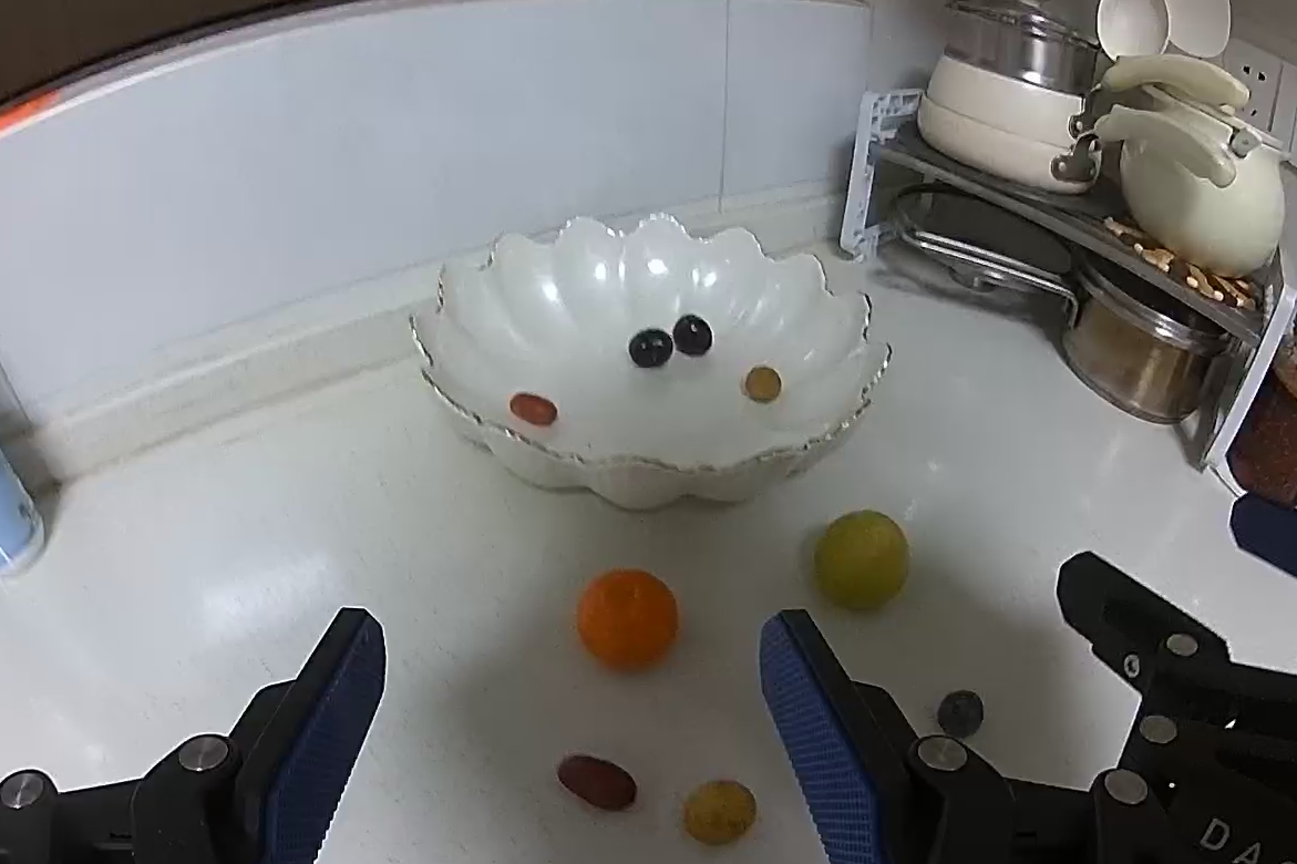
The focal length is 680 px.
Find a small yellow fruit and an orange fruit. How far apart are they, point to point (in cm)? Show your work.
Small yellow fruit: pixel (858, 558), depth ≈ 29.5 cm
Orange fruit: pixel (625, 618), depth ≈ 28.1 cm
Gap across the image ≈ 11.3 cm
Depth gap = 29.5 - 28.1 = 1.4 cm
Straight-line distance = sqrt(gap across the image^2 + depth gap^2) = sqrt(11.3^2 + 1.4^2) = 11.4 cm
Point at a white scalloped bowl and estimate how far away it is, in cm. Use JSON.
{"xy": [545, 318], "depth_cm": 48.8}
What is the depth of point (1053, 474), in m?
0.378
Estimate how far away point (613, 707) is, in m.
0.282
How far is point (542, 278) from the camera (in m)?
0.491
